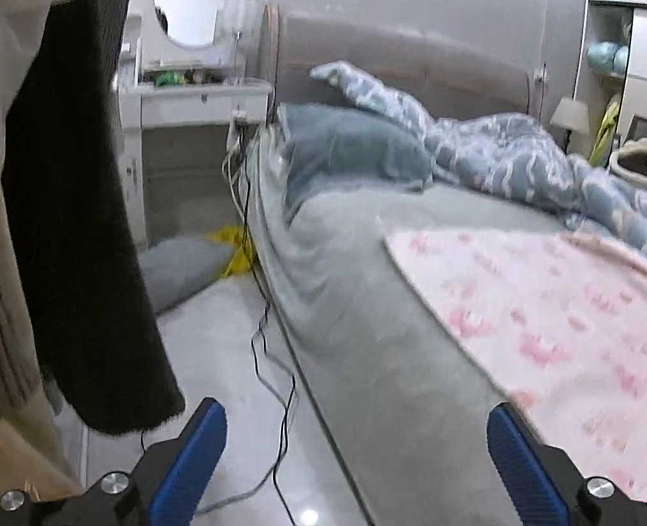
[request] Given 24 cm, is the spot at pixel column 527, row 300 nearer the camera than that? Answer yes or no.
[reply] no
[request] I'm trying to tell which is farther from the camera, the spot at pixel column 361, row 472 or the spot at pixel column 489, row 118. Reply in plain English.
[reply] That's the spot at pixel column 489, row 118.
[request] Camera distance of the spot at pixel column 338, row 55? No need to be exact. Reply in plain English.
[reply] About 153 cm.
